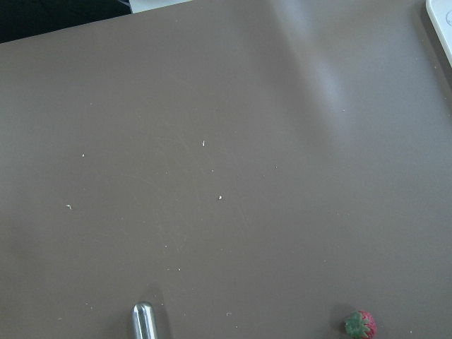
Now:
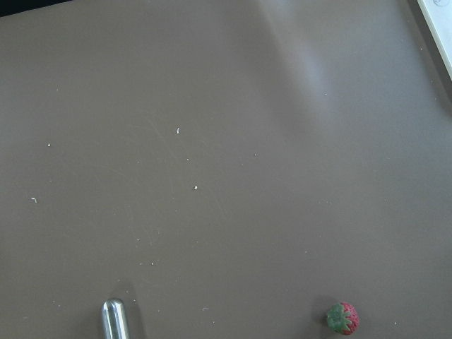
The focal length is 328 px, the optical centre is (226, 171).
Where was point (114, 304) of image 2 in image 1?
[144, 307]
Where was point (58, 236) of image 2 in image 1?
[91, 241]
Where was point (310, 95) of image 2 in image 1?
[329, 111]
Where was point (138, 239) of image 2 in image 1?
[165, 246]
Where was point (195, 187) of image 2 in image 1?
[220, 197]
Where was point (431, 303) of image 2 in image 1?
[445, 313]
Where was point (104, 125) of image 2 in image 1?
[134, 137]
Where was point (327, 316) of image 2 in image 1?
[345, 323]
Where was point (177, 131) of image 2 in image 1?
[203, 144]
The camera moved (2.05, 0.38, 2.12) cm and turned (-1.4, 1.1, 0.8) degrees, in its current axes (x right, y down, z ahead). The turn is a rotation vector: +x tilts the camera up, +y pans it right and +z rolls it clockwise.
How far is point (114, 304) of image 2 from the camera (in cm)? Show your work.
Match in image 1: (144, 307)
Lens distortion: small
Corrected for the turn = (144, 307) rotated by (1.4, -1.1, -0.8) degrees = (140, 300)
Parallax in x = 140 - 114 = 26 px
Pixels from centre = 140 - 226 = -86 px
Depth = (focal length · move right - pixels from centre · move ahead) / parallax = (328 · 2.05 - (-86) · 2.12) / 26 = (672.4 - (-182.32)) / 26 = 854.72 / 26 = 32.9 cm
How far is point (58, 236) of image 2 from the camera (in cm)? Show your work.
Match in image 1: (91, 241)
Lens distortion: small
Corrected for the turn = (91, 241) rotated by (1.4, -1.1, -0.8) degrees = (85, 235)
Parallax in x = 85 - 58 = 27 px
Pixels from centre = 85 - 226 = -141 px
Depth = (focal length · move right - pixels from centre · move ahead) / parallax = (328 · 2.05 - (-141) · 2.12) / 27 = (672.4 - (-298.92)) / 27 = 971.32 / 27 = 36.0 cm
